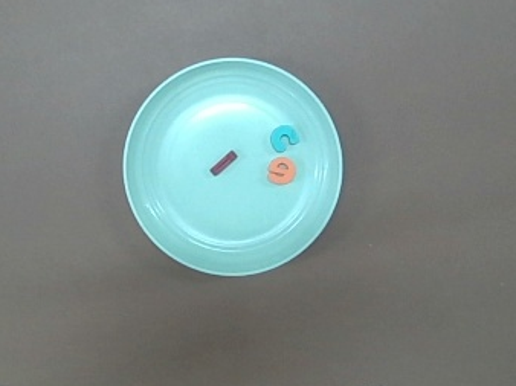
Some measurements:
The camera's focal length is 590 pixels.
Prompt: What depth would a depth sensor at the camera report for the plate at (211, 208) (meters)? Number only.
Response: 0.55

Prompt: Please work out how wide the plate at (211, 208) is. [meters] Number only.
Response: 0.20

